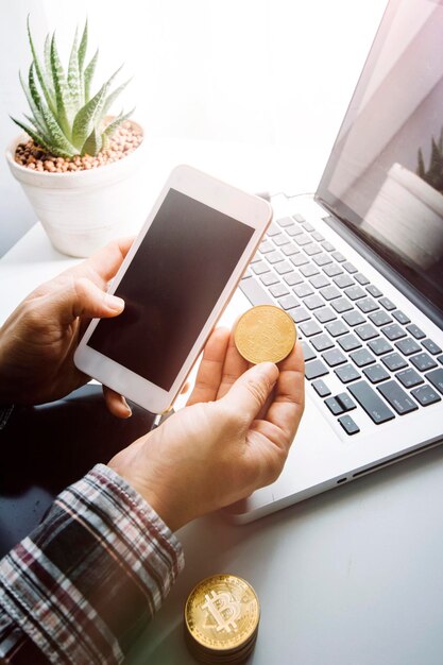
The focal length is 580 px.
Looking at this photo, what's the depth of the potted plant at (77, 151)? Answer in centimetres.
50.9 centimetres
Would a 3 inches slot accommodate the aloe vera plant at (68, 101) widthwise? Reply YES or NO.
NO
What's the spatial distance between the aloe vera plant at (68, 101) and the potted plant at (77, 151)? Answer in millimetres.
41 millimetres
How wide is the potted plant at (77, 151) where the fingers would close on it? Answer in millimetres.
118 millimetres
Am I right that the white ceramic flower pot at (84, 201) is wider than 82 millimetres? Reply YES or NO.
YES
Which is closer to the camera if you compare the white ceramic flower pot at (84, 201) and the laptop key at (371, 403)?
the laptop key
